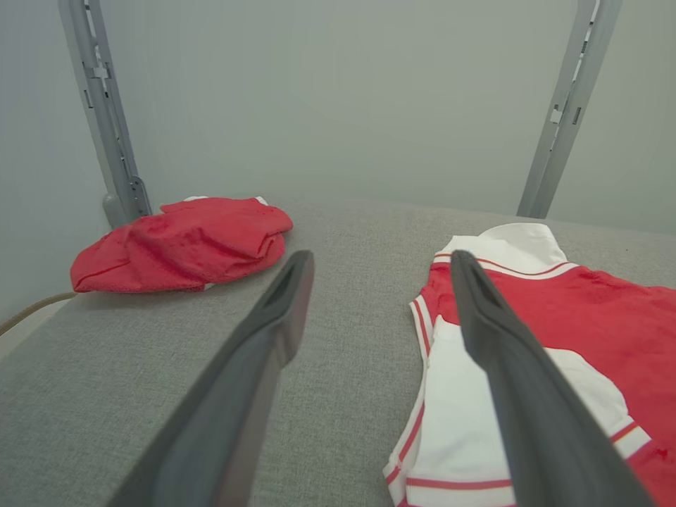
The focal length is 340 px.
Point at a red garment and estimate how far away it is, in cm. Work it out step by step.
Location: (205, 243)
Opposite edges: (87, 248), (283, 241)
Span in the image = √((283 − 87)² + (248 − 241)²) = 196 px
Real span ≈ 18.5 cm
Distance = focal length × real span / span in the image = 340 × 18.5 / 196 = 32.1 cm
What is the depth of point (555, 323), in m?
0.298
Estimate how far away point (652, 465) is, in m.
0.197
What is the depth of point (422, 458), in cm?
19.2
